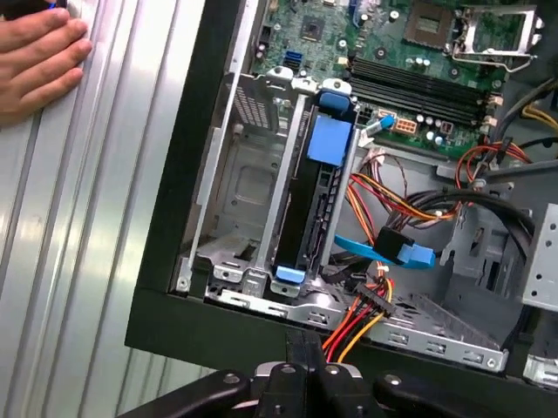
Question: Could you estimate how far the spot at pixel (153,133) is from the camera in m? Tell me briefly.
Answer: The spot at pixel (153,133) is at a depth of 0.363 m.

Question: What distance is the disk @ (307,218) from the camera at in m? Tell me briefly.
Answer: The estimated depth of the disk @ (307,218) from the camera is 0.210 m.

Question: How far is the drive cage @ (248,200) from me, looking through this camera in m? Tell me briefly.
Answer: The drive cage @ (248,200) lies at roughly 0.361 m from the camera.

